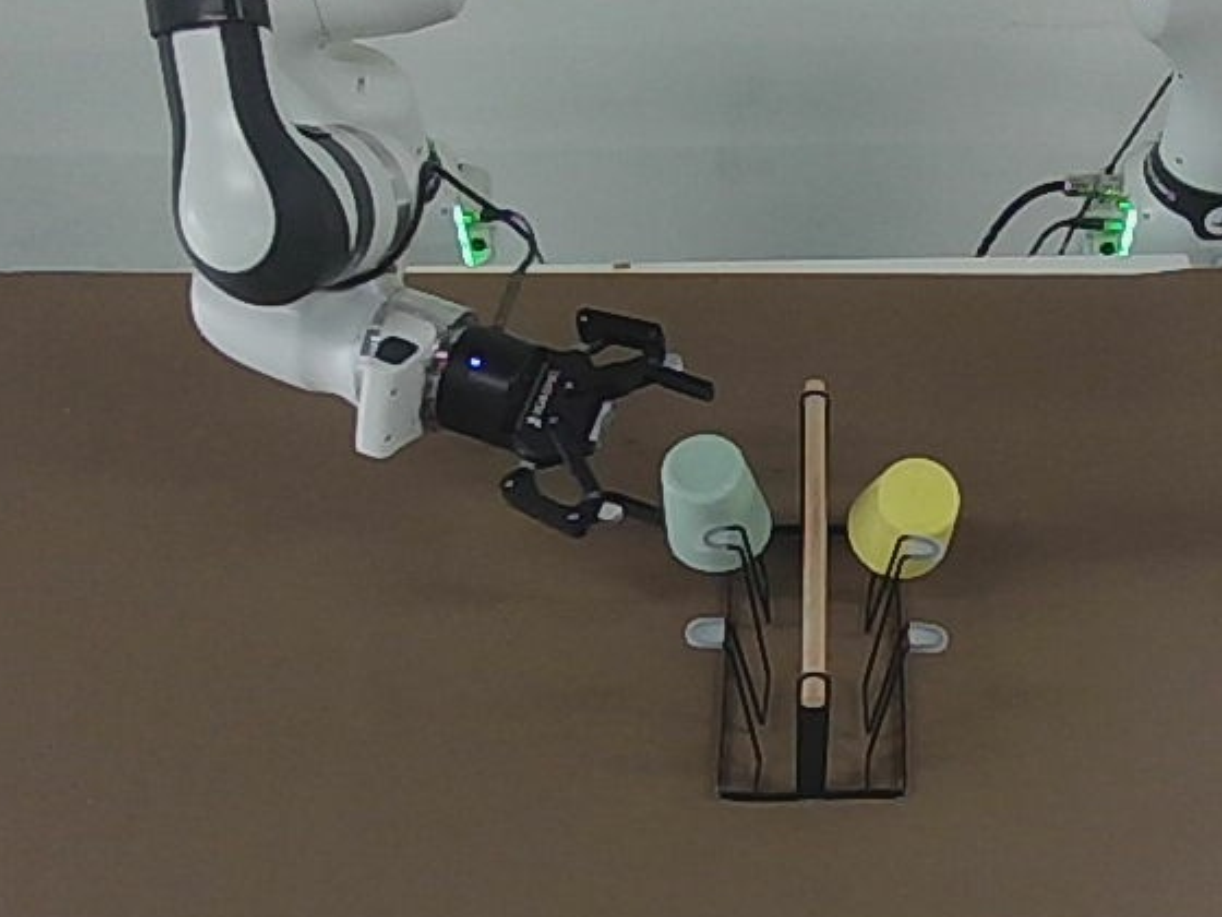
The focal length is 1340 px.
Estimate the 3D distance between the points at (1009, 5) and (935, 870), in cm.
123.4
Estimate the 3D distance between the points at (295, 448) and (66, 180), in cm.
105.0
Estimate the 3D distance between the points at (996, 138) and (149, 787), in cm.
142.3
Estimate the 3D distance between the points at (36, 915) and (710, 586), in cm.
50.8
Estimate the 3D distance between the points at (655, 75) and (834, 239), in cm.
39.3
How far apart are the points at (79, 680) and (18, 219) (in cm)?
124.4
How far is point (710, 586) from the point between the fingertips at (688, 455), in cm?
18.1
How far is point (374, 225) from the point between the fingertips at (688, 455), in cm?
24.2
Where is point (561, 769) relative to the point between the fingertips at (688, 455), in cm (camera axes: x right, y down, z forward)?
-9.6, 22.0, 6.6
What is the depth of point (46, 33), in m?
1.695
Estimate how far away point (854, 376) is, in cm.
117.7
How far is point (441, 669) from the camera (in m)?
0.998
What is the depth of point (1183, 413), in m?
1.158
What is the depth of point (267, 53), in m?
0.763
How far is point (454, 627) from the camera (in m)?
1.018
